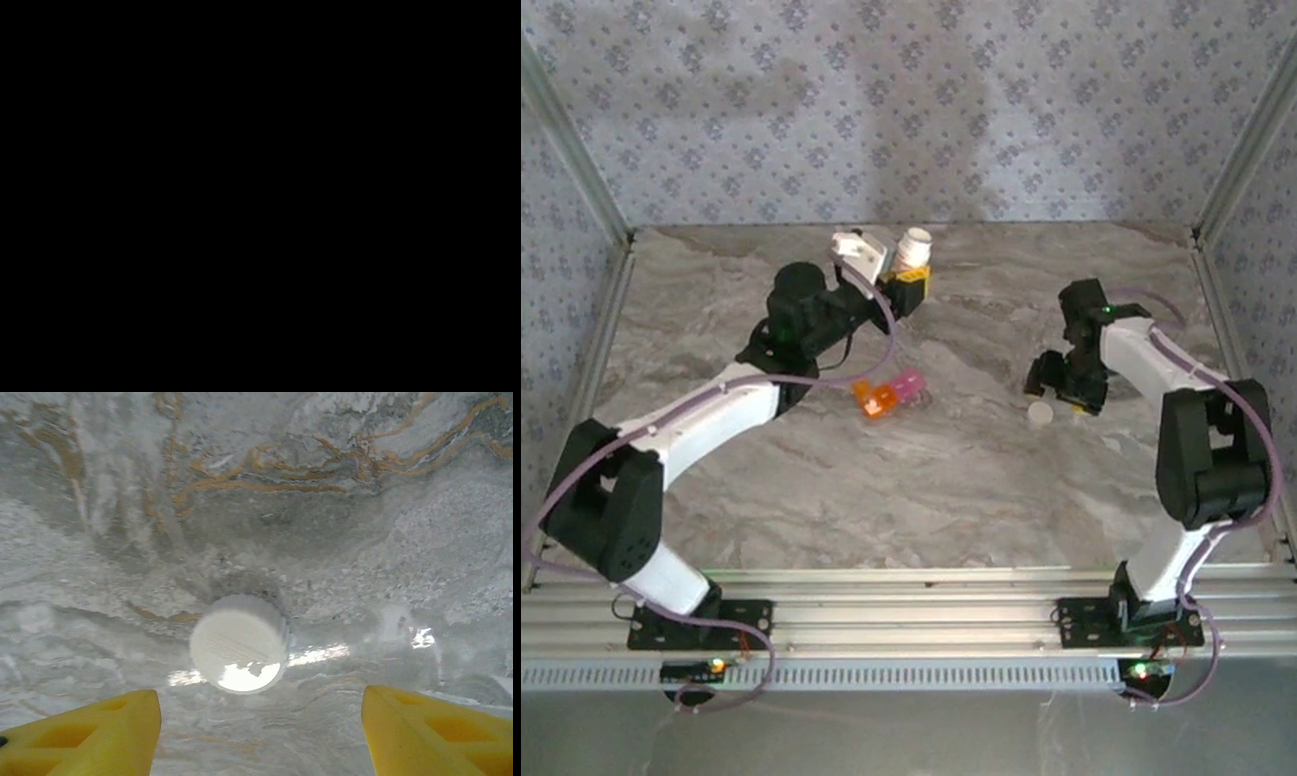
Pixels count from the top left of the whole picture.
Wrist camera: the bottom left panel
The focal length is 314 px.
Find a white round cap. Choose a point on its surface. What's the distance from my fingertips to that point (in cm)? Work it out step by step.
Where the fingertips would meet: at (260, 702), depth ≈ 9.3 cm
White round cap: at (239, 643), depth ≈ 12.5 cm
Forward = object depth − fingertip depth = 12.5 − 9.3 = 3.2 cm
Right of the fingertips ≈ -0.8 cm
Down from the fingertips ≈ -1.2 cm
Straight-line distance = √(forward² + right² + down²) = √(3.2² + (-0.8)² + (-1.2)²) = 3.5 cm
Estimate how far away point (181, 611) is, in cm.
14.2
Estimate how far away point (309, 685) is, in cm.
14.4
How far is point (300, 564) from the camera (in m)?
0.125
